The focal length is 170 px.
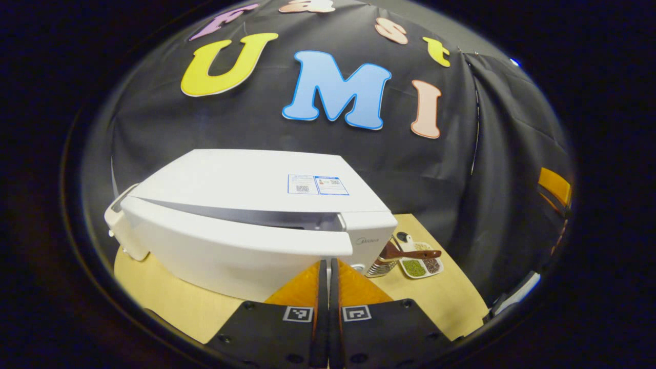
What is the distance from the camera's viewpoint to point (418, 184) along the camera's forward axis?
2.147ft

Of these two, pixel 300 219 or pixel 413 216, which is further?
pixel 413 216

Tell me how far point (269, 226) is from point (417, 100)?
0.71 metres

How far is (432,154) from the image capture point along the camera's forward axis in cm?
60.2

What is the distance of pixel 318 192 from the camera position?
24.2 cm

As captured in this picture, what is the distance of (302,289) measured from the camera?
88 mm

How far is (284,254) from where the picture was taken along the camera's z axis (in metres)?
0.14

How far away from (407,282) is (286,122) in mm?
682

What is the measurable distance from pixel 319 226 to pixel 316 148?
39.2 centimetres

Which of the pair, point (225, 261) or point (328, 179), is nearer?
point (225, 261)

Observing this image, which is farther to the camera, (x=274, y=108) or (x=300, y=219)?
(x=274, y=108)

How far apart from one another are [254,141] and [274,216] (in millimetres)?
403

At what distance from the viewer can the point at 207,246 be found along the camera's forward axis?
0.409 ft

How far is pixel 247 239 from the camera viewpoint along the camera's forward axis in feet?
0.43

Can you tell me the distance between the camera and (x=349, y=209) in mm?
215

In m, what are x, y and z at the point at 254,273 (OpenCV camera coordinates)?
(-0.084, 0.113, 0.151)

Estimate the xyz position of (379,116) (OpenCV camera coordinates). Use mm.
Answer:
(186, -293, 519)

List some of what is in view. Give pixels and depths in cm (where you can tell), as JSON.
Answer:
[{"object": "small wire basket", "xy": [380, 264]}, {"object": "boxy white microwave oven", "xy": [246, 177], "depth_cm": 24.8}, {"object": "small white appliance", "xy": [120, 230]}, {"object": "light wooden table", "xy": [164, 297]}, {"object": "white microwave door", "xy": [230, 241], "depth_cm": 12.6}]
